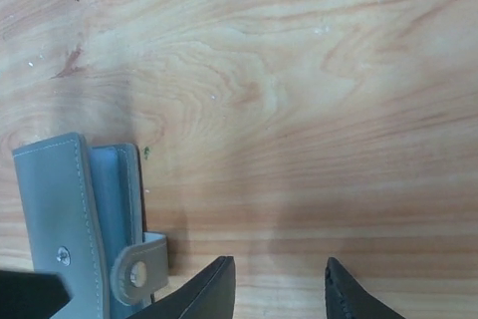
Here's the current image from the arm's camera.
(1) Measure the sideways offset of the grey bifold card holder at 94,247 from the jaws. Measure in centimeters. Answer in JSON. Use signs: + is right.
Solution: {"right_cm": -8.0}
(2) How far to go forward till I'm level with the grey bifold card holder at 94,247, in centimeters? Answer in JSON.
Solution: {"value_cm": 2.6}
